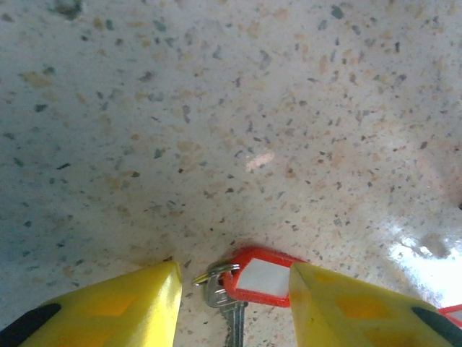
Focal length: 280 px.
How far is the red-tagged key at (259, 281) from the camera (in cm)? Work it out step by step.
Physical size ≈ 2.2 cm
Endpoints: (253, 302), (270, 249)
Apparent size = √((270 − 253)² + (302 − 249)²) = 56 px
Distance from the camera = focal length × physical size / apparent size = 280 × 2.2 / 56 = 11.0 cm
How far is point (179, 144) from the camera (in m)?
0.08
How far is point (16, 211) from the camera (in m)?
0.07
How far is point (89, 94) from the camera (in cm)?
6.8
